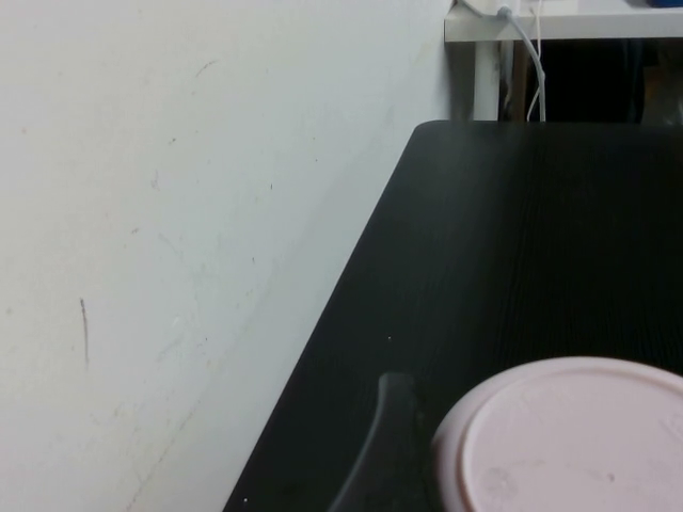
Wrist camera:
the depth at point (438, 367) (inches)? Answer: 18.2 inches
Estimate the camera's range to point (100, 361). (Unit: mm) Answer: 259 millimeters
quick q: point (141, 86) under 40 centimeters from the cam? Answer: Yes
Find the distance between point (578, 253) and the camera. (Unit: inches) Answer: 22.2 inches
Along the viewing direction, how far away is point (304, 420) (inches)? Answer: 16.8 inches
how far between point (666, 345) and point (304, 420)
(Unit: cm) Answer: 26.0 centimeters
